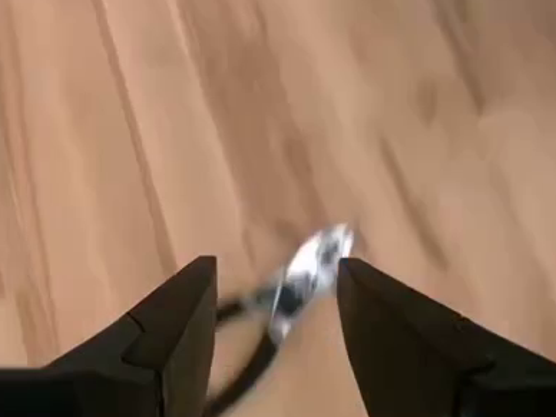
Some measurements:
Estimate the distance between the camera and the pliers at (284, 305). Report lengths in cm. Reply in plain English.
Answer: About 28.7 cm from the camera.
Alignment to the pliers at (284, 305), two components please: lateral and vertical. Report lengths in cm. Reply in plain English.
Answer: Move the gripper 1.9 cm to the right and 11.1 cm down.
